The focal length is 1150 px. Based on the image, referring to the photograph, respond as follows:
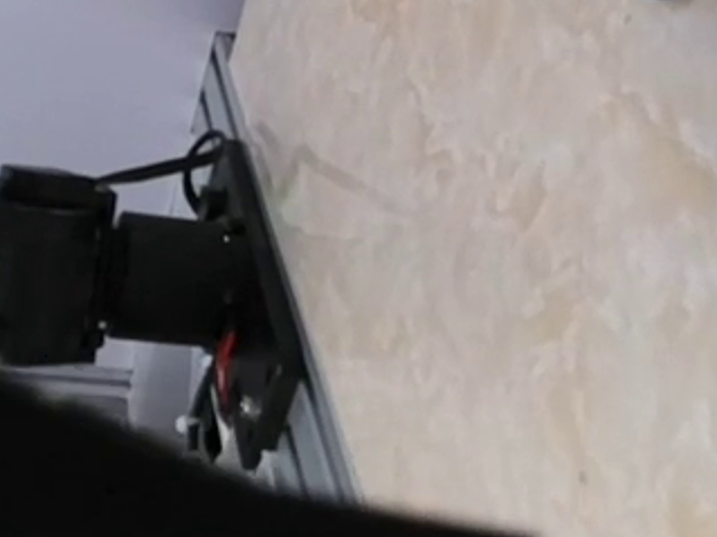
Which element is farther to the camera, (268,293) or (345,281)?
(268,293)

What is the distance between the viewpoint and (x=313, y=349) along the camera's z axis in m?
0.474

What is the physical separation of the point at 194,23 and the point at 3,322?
0.291m

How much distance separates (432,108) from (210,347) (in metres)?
0.227

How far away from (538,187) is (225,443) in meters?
0.327

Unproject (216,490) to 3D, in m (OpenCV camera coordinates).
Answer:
(-0.013, 0.021, 0.107)

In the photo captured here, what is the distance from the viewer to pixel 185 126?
76.3cm

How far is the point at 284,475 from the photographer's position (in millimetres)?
492

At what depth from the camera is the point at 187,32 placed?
0.718 metres

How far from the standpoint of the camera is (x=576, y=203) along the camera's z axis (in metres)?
0.289

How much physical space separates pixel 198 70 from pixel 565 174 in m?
0.481

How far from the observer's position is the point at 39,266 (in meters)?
0.497

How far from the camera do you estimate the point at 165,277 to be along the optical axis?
54.1 cm

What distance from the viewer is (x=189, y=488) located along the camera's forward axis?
0.348 feet

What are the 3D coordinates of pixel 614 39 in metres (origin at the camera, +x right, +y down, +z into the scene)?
(0.064, -0.057, 0.279)

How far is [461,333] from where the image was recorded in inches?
13.55

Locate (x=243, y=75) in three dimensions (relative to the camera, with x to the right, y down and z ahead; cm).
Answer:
(-6.6, -11.0, 64.8)

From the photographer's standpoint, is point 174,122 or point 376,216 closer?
point 376,216

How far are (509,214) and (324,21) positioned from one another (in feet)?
0.731

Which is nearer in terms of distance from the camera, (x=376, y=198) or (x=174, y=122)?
(x=376, y=198)

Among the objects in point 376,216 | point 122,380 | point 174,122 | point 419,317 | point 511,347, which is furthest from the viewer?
point 122,380

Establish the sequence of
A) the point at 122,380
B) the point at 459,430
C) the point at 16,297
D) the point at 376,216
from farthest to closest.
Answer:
the point at 122,380, the point at 16,297, the point at 376,216, the point at 459,430
